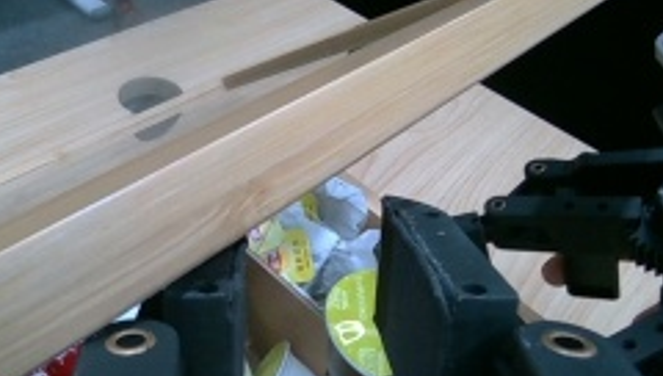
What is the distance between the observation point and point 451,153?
48.2 cm

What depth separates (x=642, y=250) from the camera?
20.7 centimetres

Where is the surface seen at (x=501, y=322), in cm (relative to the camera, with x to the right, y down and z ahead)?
(2.0, 1.6, 7.6)

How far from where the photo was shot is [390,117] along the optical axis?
0.355ft

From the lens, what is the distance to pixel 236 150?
8.5 cm

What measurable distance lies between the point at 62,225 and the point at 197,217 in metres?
0.019

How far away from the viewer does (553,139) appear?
0.528 m

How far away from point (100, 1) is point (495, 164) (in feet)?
5.133

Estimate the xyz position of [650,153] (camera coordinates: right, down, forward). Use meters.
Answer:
(0.107, -0.011, 0.218)

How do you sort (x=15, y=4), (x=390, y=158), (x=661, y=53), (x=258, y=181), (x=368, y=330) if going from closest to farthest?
(x=258, y=181) < (x=661, y=53) < (x=368, y=330) < (x=390, y=158) < (x=15, y=4)

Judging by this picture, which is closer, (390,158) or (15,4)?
(390,158)

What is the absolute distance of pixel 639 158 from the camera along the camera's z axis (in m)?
0.218

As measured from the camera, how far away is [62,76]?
1.455 feet

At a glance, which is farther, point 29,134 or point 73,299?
point 29,134

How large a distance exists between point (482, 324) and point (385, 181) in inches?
14.42

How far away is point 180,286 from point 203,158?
0.018m

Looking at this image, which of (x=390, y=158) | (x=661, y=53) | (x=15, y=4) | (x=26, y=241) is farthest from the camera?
(x=15, y=4)

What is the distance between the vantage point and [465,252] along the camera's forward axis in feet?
0.285

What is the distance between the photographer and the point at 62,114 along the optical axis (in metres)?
0.414

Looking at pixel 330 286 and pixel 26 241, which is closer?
pixel 26 241

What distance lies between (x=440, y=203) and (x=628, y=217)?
234 millimetres

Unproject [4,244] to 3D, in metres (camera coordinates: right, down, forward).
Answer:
(-0.039, 0.007, 0.066)
